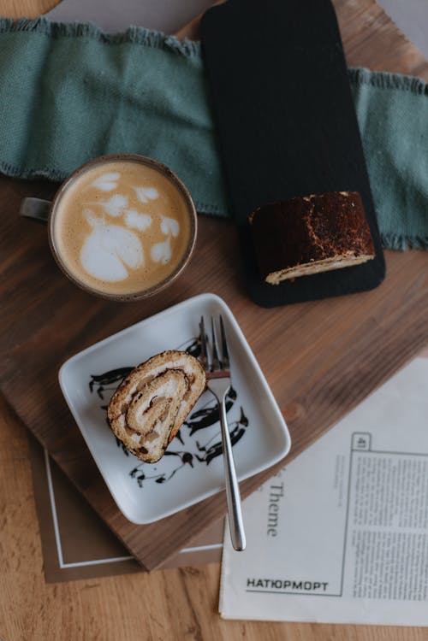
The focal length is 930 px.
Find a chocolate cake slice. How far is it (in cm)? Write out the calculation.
Position in the image: (311, 235)
Endpoints: (254, 246), (368, 225)
Apparent size = sqrt((368 - 254)^2 + (246 - 225)^2) = 116 px
True size: about 8.3 cm
Depth = focal length * true size / apparent size = 930 * 8.3 / 116 = 66.5 cm
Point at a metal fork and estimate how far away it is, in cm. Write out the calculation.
Position in the image: (220, 393)
Endpoints: (211, 316), (239, 549)
Apparent size = sqrt((239 - 211)^2 + (549 - 316)^2) = 235 px
True size: about 17.2 cm
Depth = focal length * true size / apparent size = 930 * 17.2 / 235 = 68.1 cm
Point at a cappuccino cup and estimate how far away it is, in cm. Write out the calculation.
Position in the image: (119, 226)
Endpoints: (20, 210), (194, 239)
Apparent size = sqrt((194 - 20)^2 + (239 - 210)^2) = 176 px
True size: about 12.6 cm
Depth = focal length * true size / apparent size = 930 * 12.6 / 176 = 66.6 cm
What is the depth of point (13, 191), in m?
0.70
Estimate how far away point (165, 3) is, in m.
0.75
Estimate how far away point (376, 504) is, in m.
0.78
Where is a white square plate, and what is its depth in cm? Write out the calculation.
Position in the image: (199, 427)
Endpoints: (73, 357), (268, 467)
Apparent size = sqrt((268 - 73)^2 + (467 - 357)^2) = 224 px
True size: about 16.6 cm
Depth = focal length * true size / apparent size = 930 * 16.6 / 224 = 68.9 cm
